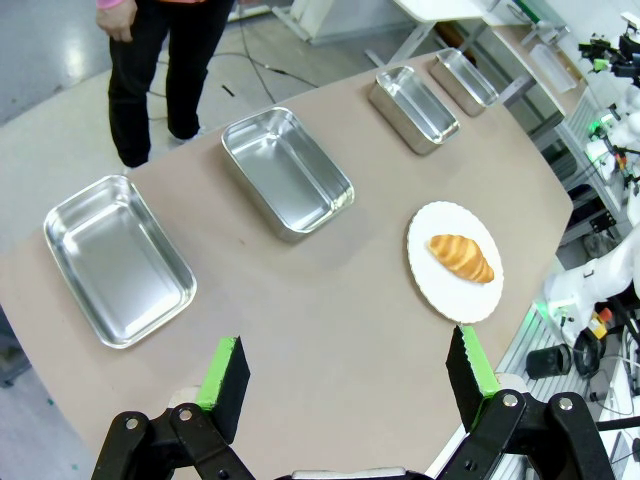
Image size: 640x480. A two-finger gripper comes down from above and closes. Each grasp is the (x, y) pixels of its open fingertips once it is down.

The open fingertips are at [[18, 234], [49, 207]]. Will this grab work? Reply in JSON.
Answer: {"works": false, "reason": "misses"}

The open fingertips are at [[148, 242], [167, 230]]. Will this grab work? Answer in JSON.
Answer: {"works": true}

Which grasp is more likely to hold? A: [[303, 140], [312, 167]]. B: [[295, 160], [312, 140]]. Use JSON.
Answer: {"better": "B", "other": "finger_hits_object"}

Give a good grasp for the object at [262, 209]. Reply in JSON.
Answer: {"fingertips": [[225, 189], [252, 172]]}

